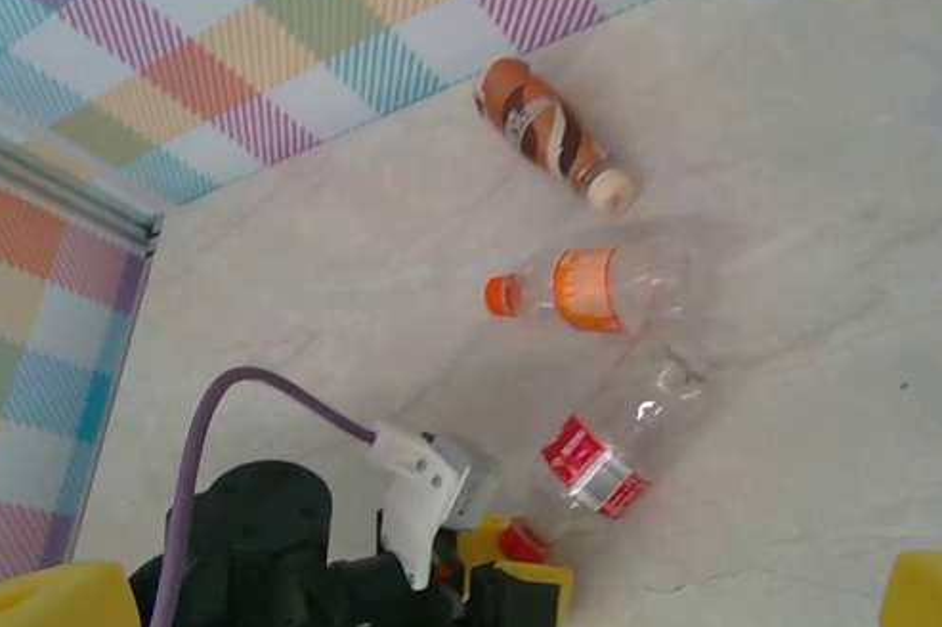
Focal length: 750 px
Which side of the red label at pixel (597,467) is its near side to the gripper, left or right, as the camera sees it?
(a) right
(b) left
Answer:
b
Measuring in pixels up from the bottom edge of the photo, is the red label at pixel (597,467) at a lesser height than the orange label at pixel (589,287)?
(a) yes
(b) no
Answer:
a
